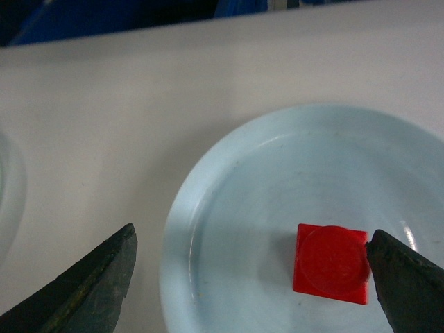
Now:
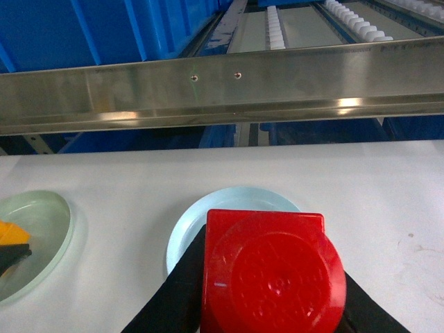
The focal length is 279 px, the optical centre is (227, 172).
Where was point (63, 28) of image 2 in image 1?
out of view
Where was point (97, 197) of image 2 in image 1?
[42, 123]
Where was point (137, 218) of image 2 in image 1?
[107, 162]
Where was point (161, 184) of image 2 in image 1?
[147, 94]
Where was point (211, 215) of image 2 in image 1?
on the gripper
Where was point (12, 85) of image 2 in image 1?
out of view
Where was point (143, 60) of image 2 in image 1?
out of view
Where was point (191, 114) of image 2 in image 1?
out of view
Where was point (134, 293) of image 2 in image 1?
hidden
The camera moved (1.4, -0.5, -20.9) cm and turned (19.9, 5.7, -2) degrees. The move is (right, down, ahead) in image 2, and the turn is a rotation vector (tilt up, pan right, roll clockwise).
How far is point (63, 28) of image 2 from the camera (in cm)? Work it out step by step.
In image 1: out of view, so can't triangulate
Estimated depth: about 33.8 cm
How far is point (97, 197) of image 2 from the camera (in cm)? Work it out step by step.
In image 1: (42, 123)
Lens distortion: small
Corrected for the turn = (42, 123) rotated by (-19.9, -5.7, 2) degrees = (0, 213)
Disparity in x = 0 - 97 = -97 px
Pixels from centre = 0 - 227 = -227 px
Depth = (focal length * move right - pixels from centre * move ahead) / disparity = (279 * 1.4 - (-227) * (-20.9)) / (-97) = (390.6 - 4744.3) / (-97) = -4353.7 / (-97) = 44.9 cm
